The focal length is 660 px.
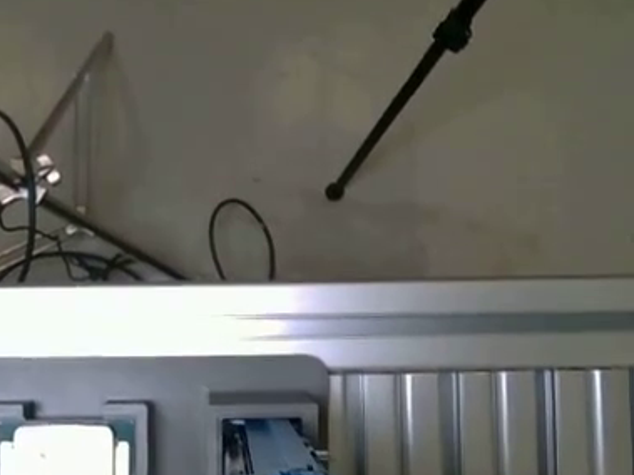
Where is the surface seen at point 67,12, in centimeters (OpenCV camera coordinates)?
(-42.8, -38.7, 111.5)

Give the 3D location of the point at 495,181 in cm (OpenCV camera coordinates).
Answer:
(29.9, -9.2, 117.2)

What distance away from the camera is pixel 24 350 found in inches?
9.86

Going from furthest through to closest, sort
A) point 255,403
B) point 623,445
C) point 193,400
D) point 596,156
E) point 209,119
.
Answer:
1. point 596,156
2. point 209,119
3. point 623,445
4. point 193,400
5. point 255,403

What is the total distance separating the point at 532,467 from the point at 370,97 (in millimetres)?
947

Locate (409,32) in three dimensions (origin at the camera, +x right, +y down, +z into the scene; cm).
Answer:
(15.4, -35.1, 119.3)

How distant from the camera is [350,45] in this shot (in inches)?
46.23

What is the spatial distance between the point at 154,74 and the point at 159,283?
92.7 cm

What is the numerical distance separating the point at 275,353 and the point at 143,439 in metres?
0.06

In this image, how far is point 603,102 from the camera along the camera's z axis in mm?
1221

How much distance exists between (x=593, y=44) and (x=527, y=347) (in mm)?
1096

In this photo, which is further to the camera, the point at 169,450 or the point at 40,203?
the point at 40,203

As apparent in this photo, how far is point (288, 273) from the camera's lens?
109.9cm

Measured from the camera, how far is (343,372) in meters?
0.27

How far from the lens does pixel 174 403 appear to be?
0.830 ft

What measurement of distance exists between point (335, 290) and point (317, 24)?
0.98 metres

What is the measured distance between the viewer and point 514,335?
28.3cm

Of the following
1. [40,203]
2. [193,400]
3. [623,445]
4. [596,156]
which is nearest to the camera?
[193,400]

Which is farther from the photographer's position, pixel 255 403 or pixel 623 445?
pixel 623 445

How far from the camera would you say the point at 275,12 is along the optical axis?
1165mm

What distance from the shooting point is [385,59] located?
3.869 feet

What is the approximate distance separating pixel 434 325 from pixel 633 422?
94 millimetres

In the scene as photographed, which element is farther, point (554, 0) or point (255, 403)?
point (554, 0)
